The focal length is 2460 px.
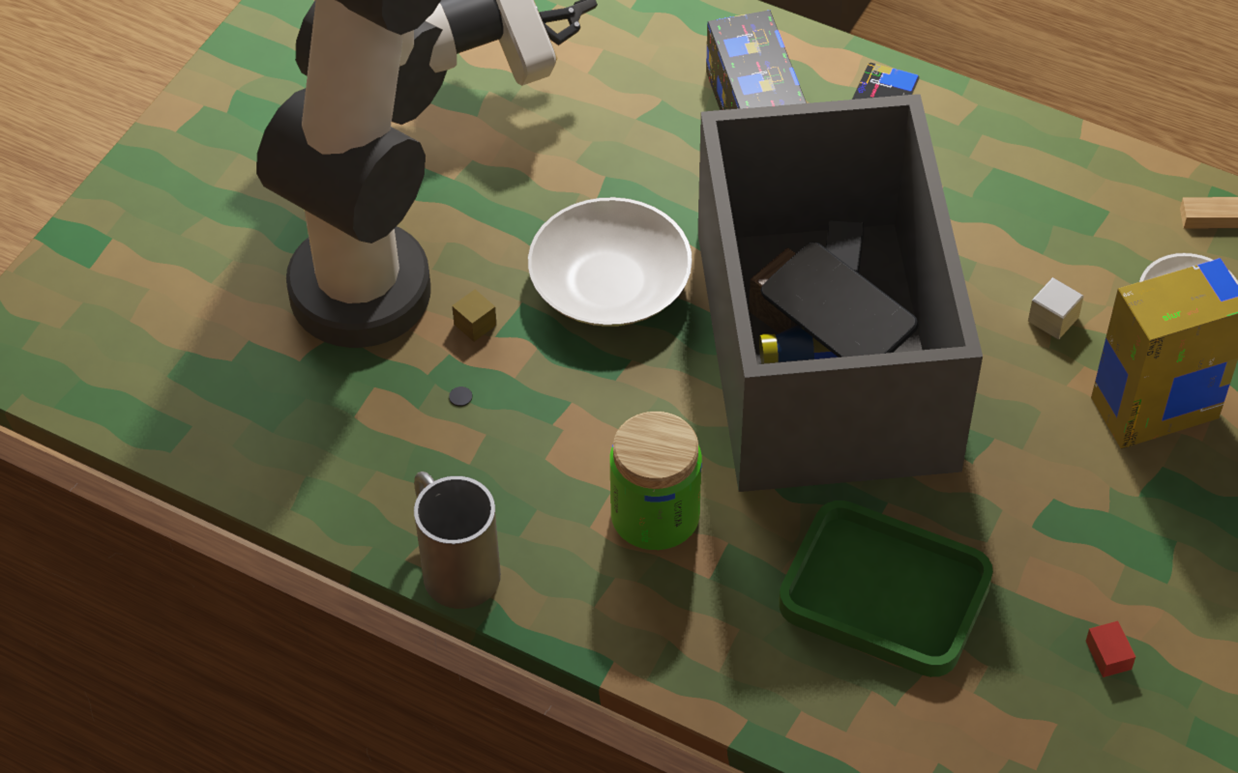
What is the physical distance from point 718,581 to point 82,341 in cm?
64.0

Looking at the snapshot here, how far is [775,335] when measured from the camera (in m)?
2.23

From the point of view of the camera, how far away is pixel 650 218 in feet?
7.66

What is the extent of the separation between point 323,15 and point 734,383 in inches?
18.43

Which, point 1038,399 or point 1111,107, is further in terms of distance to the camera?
point 1111,107

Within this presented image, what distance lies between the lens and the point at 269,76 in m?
2.48

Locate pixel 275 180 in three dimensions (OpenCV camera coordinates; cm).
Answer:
(-30.0, -18.0, 215.2)

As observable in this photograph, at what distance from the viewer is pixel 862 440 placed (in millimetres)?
2133

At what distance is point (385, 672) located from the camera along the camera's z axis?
5.749 ft

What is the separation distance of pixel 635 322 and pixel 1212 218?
564mm

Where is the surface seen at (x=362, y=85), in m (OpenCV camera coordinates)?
(-0.216, -0.254, 2.075)

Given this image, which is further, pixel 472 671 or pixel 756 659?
pixel 756 659

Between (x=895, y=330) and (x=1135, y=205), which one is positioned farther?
(x=1135, y=205)

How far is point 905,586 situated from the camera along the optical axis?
2.12 meters

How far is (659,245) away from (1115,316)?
446 millimetres

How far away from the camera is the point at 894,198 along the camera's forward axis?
2.33 metres

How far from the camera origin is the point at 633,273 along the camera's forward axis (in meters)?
2.32
